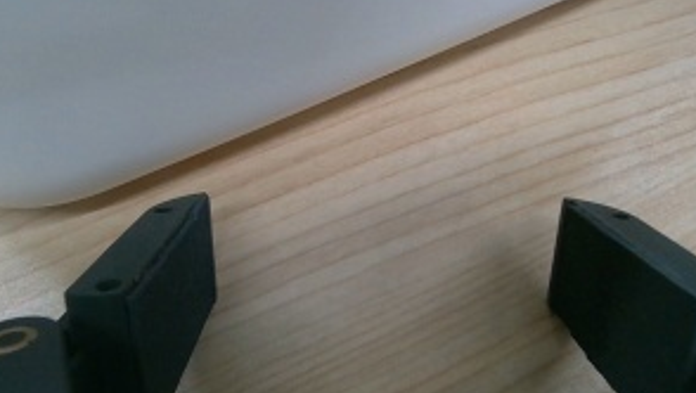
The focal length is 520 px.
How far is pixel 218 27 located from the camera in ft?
0.298

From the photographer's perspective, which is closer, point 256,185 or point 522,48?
point 256,185

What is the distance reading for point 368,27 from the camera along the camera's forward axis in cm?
10.9

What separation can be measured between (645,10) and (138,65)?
143mm

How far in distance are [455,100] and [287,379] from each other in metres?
0.080

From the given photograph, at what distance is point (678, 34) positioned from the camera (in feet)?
0.486

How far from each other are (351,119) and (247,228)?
0.039 metres

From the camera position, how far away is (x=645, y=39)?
14.7 cm

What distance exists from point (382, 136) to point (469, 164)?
22 millimetres

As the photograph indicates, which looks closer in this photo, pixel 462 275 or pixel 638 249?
pixel 638 249

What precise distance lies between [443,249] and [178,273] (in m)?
0.060

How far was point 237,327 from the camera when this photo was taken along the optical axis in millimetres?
103

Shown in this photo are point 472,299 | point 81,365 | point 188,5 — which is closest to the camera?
point 81,365

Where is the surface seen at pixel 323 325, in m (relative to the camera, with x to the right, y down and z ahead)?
(-0.005, 0.026, 0.104)

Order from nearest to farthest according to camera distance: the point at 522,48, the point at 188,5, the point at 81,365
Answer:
the point at 81,365 → the point at 188,5 → the point at 522,48

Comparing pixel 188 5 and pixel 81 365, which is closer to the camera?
pixel 81 365

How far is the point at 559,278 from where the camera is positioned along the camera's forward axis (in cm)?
9.5

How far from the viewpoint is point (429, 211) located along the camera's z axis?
0.118 meters

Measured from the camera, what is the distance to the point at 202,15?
0.088m

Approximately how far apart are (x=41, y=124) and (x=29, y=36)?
0.058 ft

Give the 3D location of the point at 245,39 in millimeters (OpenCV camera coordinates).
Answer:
(-19, -29, 96)

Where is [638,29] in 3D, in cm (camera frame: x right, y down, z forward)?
(8.3, -4.8, 14.9)

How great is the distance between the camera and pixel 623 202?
0.395 ft
